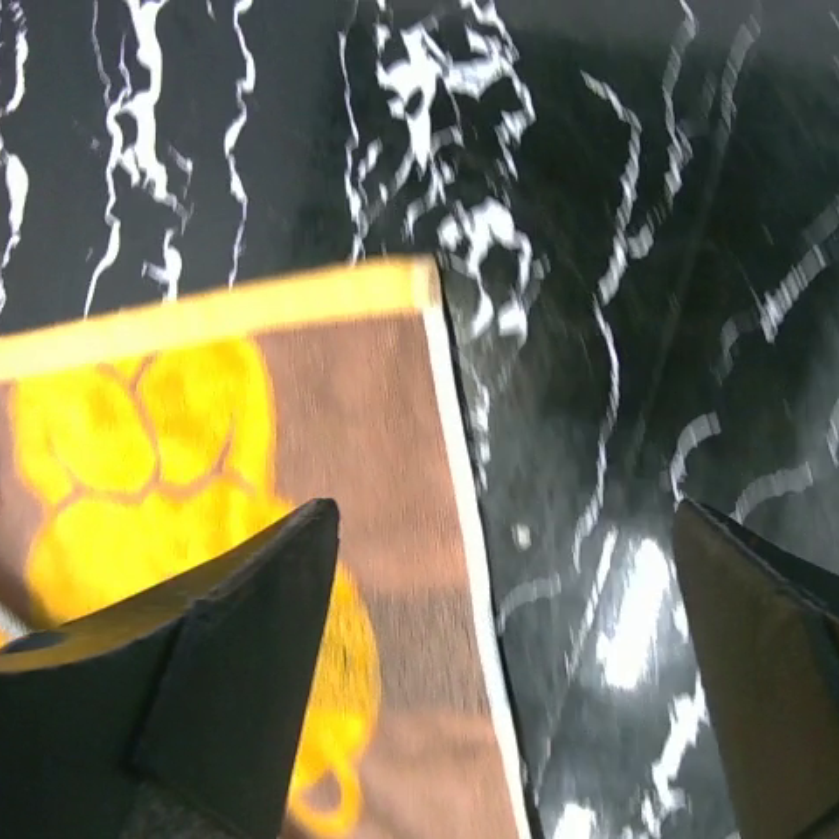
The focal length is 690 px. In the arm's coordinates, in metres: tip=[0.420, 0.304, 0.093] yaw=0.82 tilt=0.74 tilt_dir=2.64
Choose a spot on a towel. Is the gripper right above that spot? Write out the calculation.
Towel: at (149, 436)
Going straight down, the gripper lands at: (562, 448)
Error right in the picture ~ -0.157 m
Error up in the picture ~ 0.001 m
Picture right, in the arm's axes = (cos(yaw), sin(yaw)) = (cos(0.82), sin(0.82)) = (0.682, 0.731)
Picture up, in the arm's axes = (-sin(yaw), cos(yaw)) = (-0.731, 0.682)
Move = error right * picture right + error up * picture up = -0.157 * (0.682, 0.731) + 0.001 * (-0.731, 0.682) = (-0.108, -0.114) m
Target = tip + move = (0.420, 0.304) + (-0.108, -0.114) = (0.312, 0.190) m
Length of the move = sqrt((-0.108)**2 + (-0.114)**2) = 0.157 m
Lined up (within 0.02 m)? 0.157 >= 0.02, so no
